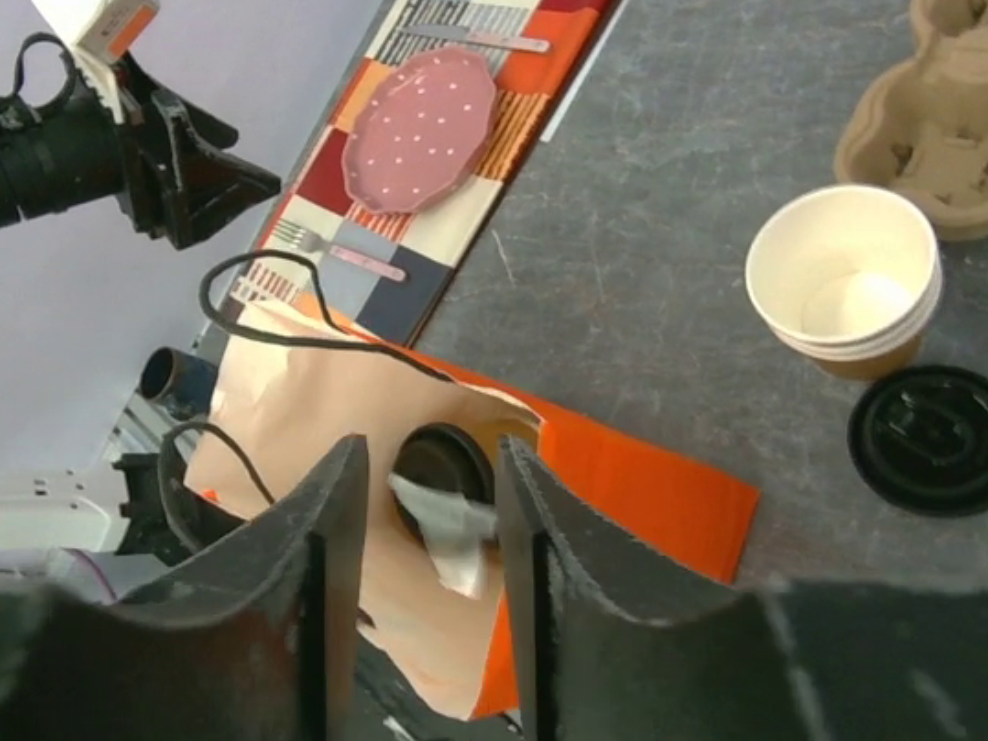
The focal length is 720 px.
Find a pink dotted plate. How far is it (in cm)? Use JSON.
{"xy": [418, 138], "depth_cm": 75.4}
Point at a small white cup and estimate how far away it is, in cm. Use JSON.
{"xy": [842, 266], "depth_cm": 43.2}
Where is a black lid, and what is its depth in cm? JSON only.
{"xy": [941, 441], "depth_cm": 40.1}
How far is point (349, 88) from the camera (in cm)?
85.1
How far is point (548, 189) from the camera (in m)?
0.646
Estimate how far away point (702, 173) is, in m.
0.561
